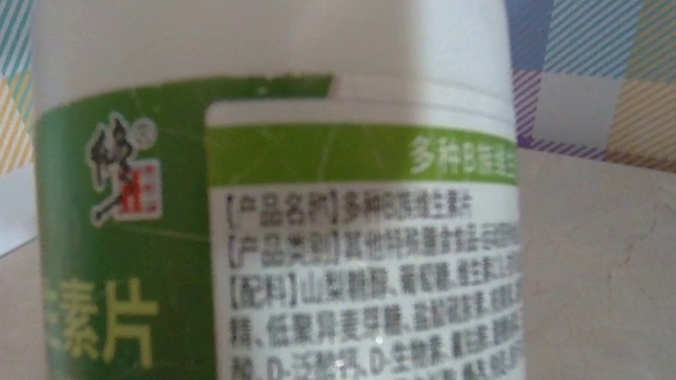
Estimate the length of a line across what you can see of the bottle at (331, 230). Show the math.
Actual span ≈ 5.8 cm
Edge pixels: (40, 241), (518, 224)
Span in the image = √((518 - 40)² + (241 - 224)²) = 478 px
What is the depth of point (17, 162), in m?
0.52
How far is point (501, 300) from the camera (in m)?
0.06
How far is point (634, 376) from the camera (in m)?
0.33
